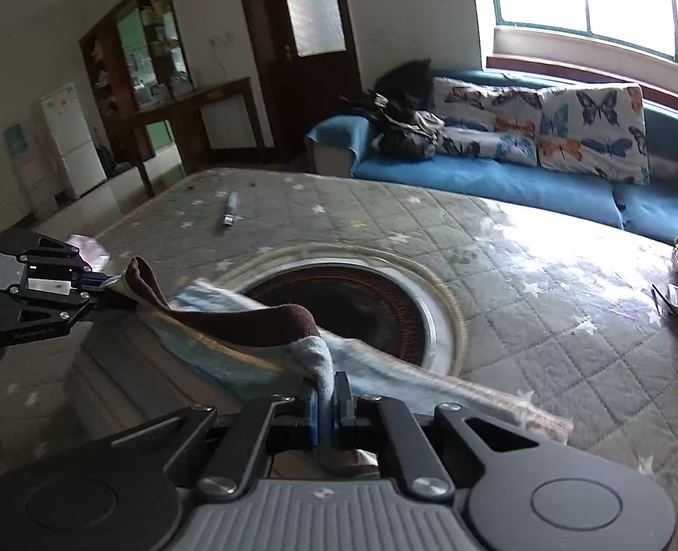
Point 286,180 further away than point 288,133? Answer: Nope.
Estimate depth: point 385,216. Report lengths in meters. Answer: 0.497
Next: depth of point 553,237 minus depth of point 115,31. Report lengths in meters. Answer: -2.799
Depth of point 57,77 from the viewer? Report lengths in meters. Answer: 3.173
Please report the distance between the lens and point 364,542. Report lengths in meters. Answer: 0.043
